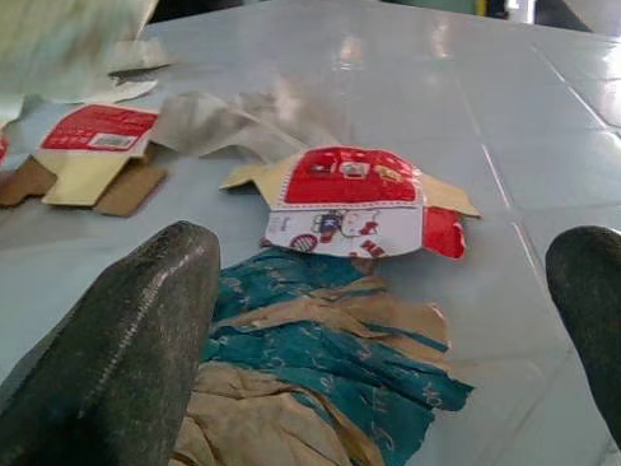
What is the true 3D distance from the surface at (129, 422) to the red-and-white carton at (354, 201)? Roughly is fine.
25 centimetres.
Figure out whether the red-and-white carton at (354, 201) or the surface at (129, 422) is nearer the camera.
The surface at (129, 422).
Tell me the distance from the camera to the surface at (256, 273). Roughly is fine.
27 centimetres.
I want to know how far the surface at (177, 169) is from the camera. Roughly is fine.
40 centimetres.
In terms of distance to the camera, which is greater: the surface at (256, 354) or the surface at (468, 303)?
The surface at (468, 303).
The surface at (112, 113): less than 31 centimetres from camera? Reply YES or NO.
NO.
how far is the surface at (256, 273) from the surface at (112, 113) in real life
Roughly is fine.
27 centimetres.
